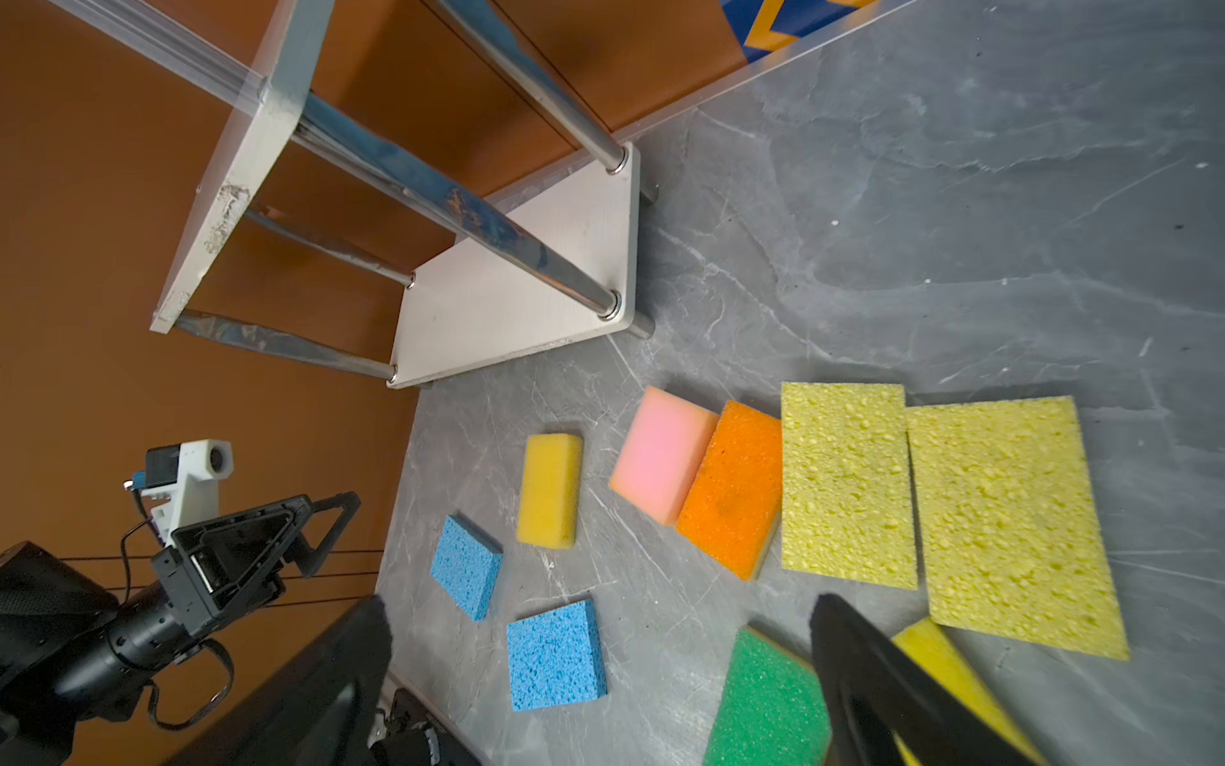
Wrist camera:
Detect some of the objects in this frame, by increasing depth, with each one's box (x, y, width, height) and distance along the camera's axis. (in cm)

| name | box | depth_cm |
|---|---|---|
| yellow sponge | [907, 397, 222, 263] | 23.5 |
| yellow sponge | [782, 383, 135, 206] | 28.5 |
| green sponge | [703, 628, 128, 138] | 28.9 |
| orange sponge | [676, 402, 106, 179] | 34.0 |
| pink sponge | [609, 387, 109, 139] | 37.9 |
| blue sponge | [507, 599, 100, 112] | 42.1 |
| yellow sponge | [516, 434, 67, 115] | 46.4 |
| blue sponge | [431, 516, 71, 106] | 54.2 |

